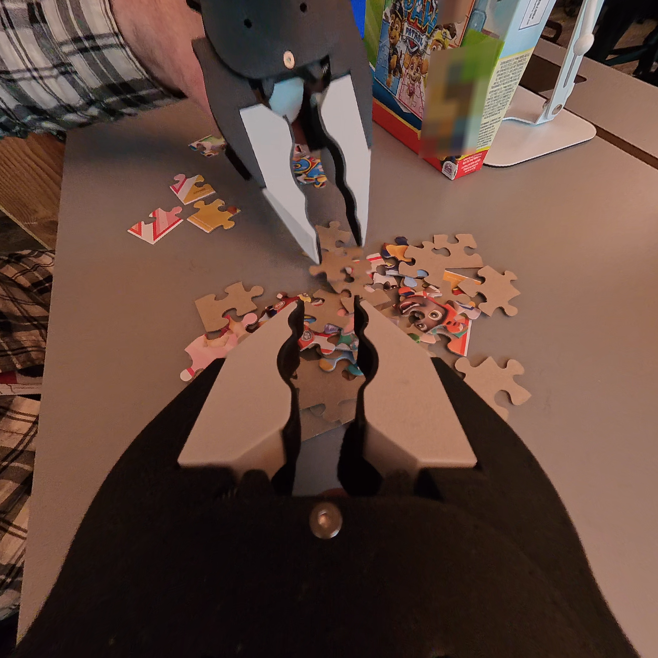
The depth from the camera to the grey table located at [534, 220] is 25 cm.
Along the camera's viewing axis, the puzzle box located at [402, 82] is 28 cm out.
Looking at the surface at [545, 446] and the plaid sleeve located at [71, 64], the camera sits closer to the surface at [545, 446].
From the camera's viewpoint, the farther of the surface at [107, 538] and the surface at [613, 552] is the surface at [613, 552].
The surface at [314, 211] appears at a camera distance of 27 cm.
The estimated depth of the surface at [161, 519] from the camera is 5 cm.
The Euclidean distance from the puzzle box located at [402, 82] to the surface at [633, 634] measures 42 cm.
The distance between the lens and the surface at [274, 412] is 7 cm.
